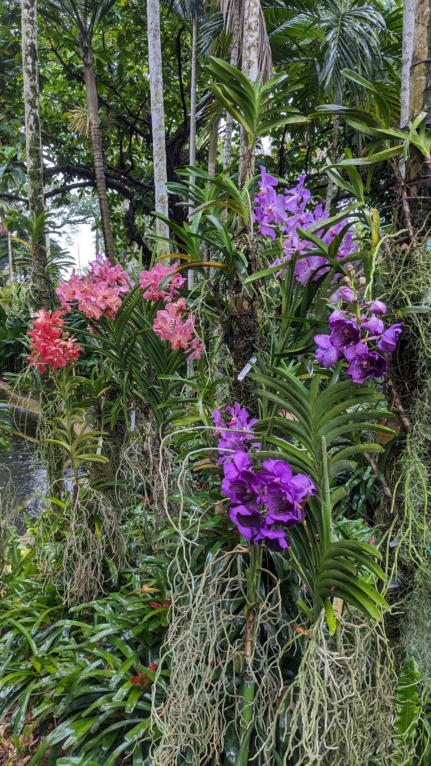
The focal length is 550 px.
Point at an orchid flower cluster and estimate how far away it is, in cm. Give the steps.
Pixel: (258, 487)
Edges: (218, 410), (287, 547)
Apparent span = sqrt((287 - 218)^2 + (547 - 410)^2) = 153 px
Actual span: about 32.3 cm
Distance from the camera = focal length * actual span / apparent span = 550 * 32.3 / 153 = 116.1 cm
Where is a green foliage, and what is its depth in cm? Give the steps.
Pixel: (323, 467)
Edges: (286, 368), (360, 610)
Apparent span = sqrt((360 - 286)^2 + (610 - 368)^2) = 253 px
Actual span: about 53.6 cm
Distance from the camera = focal length * actual span / apparent span = 550 * 53.6 / 253 = 116.5 cm
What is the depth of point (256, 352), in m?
1.415
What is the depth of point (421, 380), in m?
1.239
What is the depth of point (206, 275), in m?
1.504
